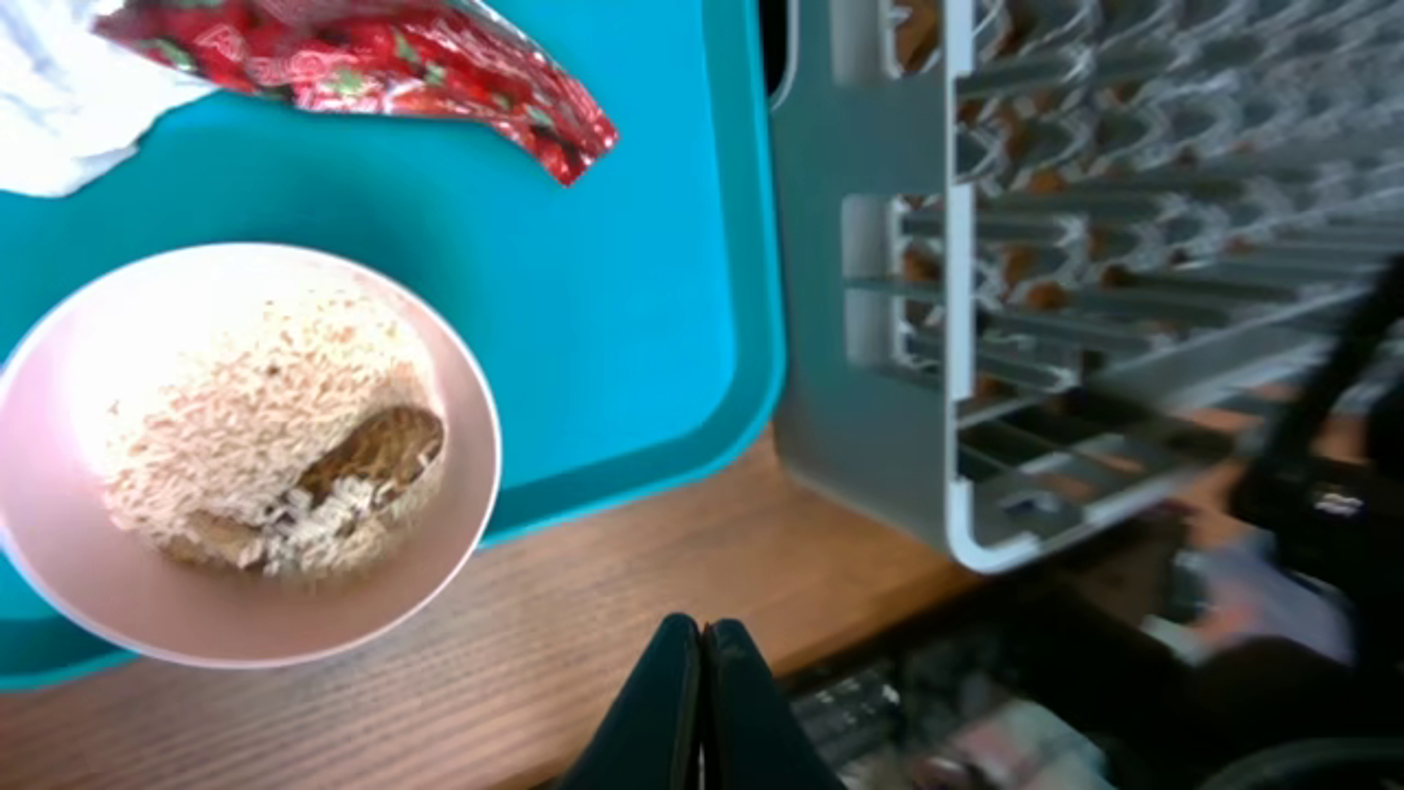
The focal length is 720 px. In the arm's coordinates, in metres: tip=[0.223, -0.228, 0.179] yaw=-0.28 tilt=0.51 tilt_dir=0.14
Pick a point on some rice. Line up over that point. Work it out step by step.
Rice: pixel (270, 442)
Where the gripper would land: (495, 404)
Offset right in the image ≈ -0.062 m
Offset up in the image ≈ -0.012 m
Image right, in the arm's axes = (cos(yaw), sin(yaw)) = (cos(-0.28), sin(-0.28)) = (0.961, -0.276)
Image up, in the arm's axes = (-sin(yaw), cos(yaw)) = (0.276, 0.961)
Move = offset right × image right + offset up × image up = -0.062 × (0.961, -0.276) + (-0.012) × (0.276, 0.961) = (-0.063, 0.006) m
New position = tip + move = (0.223, -0.228) + (-0.063, 0.006) = (0.160, -0.222) m
Distance to move = √((-0.063)² + 0.006²) = 0.063 m
Lined up before moving (within 0.02 m)? 0.063 ≥ 0.02, so no
